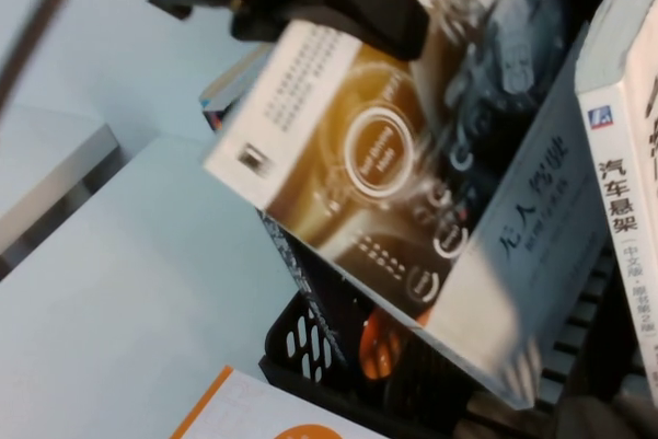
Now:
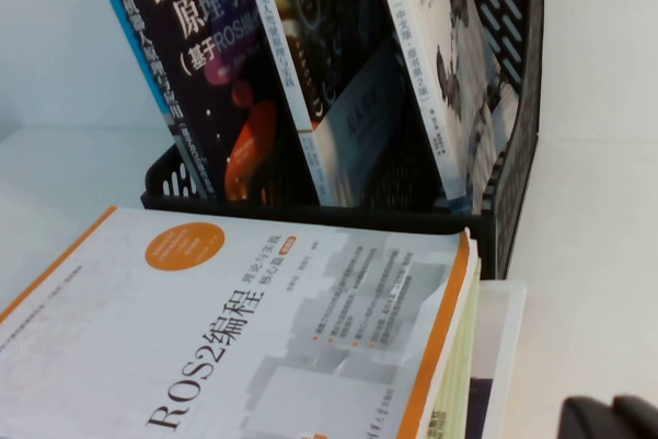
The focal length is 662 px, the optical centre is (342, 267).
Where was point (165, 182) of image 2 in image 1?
[290, 333]
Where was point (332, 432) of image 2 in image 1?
out of view
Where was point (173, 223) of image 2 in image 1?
[292, 420]
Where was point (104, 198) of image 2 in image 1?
[232, 277]
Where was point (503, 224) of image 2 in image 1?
out of view
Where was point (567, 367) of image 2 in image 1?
out of view
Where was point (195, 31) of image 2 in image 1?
hidden
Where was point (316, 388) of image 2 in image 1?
out of view
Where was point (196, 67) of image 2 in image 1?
hidden
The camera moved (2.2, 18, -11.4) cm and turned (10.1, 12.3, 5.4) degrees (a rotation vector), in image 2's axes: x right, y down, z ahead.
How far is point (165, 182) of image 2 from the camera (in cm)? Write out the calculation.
Match in image 1: (290, 333)
Lens distortion: small
Without the rotation = (290, 333) rotated by (-10.1, -12.3, -5.4) degrees = (150, 472)
Disparity in y = 472 - 182 = 290 px
Pixels from centre = 472 - 267 = 205 px
Depth = (focal length × move down - pixels from centre × move ahead) / disparity = (662 × 18 - 205 × (-11.4)) / 290 = (11916 - (-2337)) / 290 = 14253 / 290 = 49.1 cm
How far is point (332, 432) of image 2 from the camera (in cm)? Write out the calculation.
Match in image 1: out of view, so can't triangulate
Depth by eye ≈ 29.6 cm
